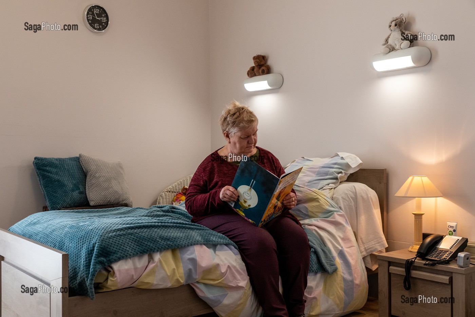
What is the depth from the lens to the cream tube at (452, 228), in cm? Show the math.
Opposite edges: (452, 221), (452, 235)
Real span parallel to the image plane ~ 7.5 cm
Apparent span = 235 - 221 = 14 px
Focal length ~ 410 px
Depth = focal length * real span / apparent span = 410 * 7.5 / 14 = 219.6 cm
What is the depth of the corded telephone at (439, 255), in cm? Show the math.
Opposite edges: (403, 282), (467, 239)
Real span parallel to the image plane ~ 37.5 cm
Apparent span = sqrt((467 - 403)**2 + (282 - 239)**2) = 77 px
Depth = focal length * real span / apparent span = 410 * 37.5 / 77 = 199.7 cm
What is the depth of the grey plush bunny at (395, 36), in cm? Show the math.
Opposite edges: (401, 13), (401, 49)
Real span parallel to the image plane ~ 21.2 cm
Apparent span = 49 - 13 = 36 px
Depth = focal length * real span / apparent span = 410 * 21.2 / 36 = 241.4 cm
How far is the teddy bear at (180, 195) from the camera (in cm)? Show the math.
Opposite edges: (187, 187), (172, 204)
Real span parallel to the image plane ~ 19.8 cm
Apparent span = sqrt((187 - 172)**2 + (204 - 187)**2) = 23 px
Depth = focal length * real span / apparent span = 410 * 19.8 / 23 = 353.0 cm
